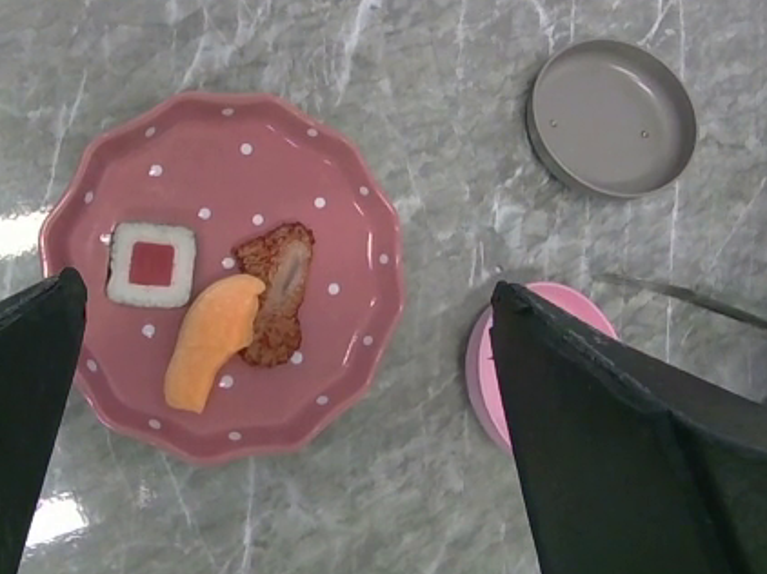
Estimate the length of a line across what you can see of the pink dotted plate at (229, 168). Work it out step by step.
Physical size ≈ 19.5 cm
Edge pixels: (179, 97), (278, 450)
Size in the image = √((278 − 179)² + (450 − 97)²) = 367 px
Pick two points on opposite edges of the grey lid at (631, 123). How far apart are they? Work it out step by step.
Physical size ≈ 10.9 cm
Edge pixels: (531, 101), (695, 137)
Size in the image = √((695 − 531)² + (137 − 101)²) = 168 px
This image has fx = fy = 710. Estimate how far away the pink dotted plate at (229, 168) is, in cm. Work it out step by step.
Depth = focal length × physical size / size in the image = 710 × 19.5 / 367 = 37.7 cm
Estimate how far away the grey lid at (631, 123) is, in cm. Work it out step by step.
Depth = focal length × physical size / size in the image = 710 × 10.9 / 168 = 46.1 cm
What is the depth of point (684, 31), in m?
0.524
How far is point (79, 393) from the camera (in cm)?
36.8
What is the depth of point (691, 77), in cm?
52.2
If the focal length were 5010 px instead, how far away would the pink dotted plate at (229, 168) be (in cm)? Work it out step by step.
Depth = focal length × physical size / size in the image = 5010 × 19.5 / 367 = 266.2 cm
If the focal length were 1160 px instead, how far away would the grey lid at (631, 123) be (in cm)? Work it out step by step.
Depth = focal length × physical size / size in the image = 1160 × 10.9 / 168 = 75.3 cm
